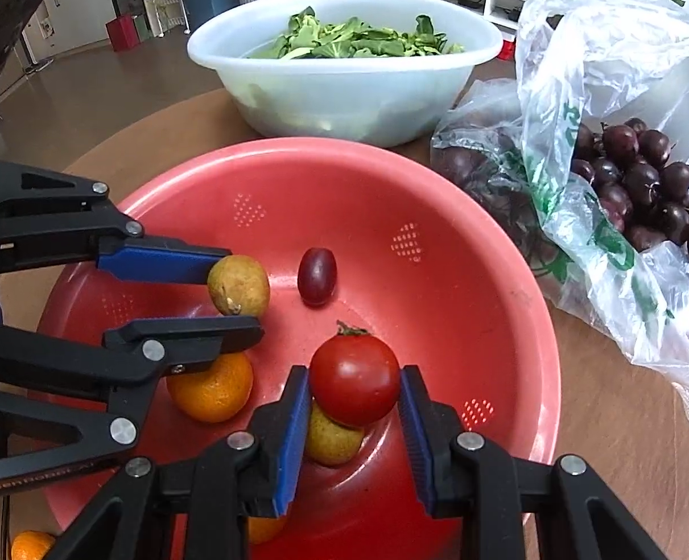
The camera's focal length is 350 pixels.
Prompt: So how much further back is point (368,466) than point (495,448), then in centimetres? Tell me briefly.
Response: From the camera, point (368,466) is more distant than point (495,448) by 5.6 cm.

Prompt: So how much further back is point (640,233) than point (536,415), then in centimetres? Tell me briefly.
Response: From the camera, point (640,233) is more distant than point (536,415) by 5.8 cm.

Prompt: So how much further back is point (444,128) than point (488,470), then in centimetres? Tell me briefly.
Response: From the camera, point (444,128) is more distant than point (488,470) by 12.8 cm.

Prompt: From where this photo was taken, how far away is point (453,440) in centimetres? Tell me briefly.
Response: Point (453,440) has a depth from the camera of 7.7 cm.

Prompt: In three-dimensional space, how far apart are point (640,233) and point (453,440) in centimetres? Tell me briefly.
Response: Measured point to point, point (640,233) and point (453,440) are 17.1 cm apart.

